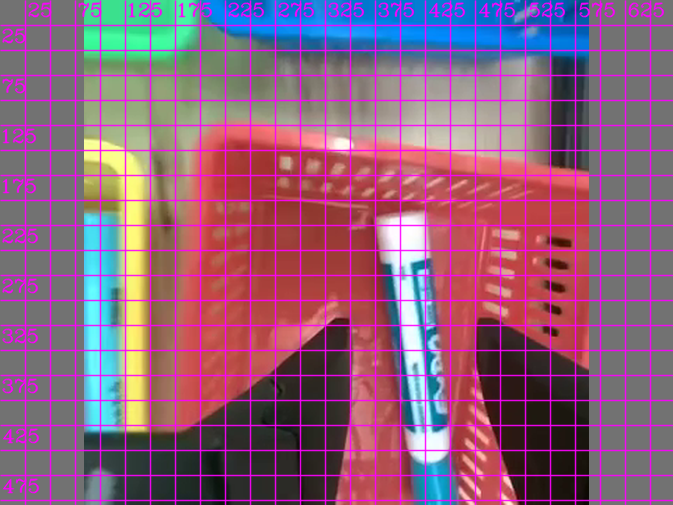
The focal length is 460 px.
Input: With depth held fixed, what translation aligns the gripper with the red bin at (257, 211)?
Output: 0.049 metres to the left / 0.015 metres up
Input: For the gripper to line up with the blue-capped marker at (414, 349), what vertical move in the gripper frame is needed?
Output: 0.030 metres down
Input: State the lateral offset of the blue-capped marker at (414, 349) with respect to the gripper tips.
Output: 0.005 metres to the right
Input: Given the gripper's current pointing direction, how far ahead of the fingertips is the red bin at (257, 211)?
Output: Roughly 0.055 metres
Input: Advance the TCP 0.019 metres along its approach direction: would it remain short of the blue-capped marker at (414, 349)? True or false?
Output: True
